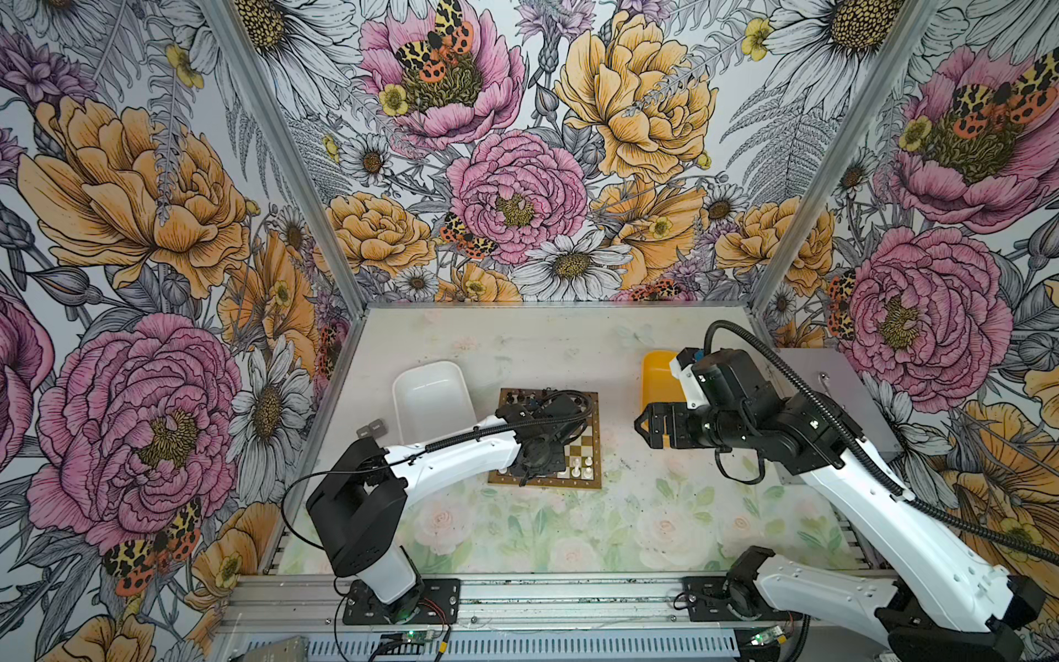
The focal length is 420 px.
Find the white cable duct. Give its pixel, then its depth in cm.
(695, 647), 71.3 cm
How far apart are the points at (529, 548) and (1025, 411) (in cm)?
80.0
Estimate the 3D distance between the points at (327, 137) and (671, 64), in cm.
73.6
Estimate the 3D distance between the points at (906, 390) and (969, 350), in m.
0.141
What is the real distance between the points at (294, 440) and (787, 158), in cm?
130.5
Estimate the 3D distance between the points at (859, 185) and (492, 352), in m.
0.925
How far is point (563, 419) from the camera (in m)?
0.665
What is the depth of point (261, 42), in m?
0.782
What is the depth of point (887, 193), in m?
0.825
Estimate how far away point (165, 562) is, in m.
0.630
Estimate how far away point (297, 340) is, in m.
0.978
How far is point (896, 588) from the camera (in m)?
0.485
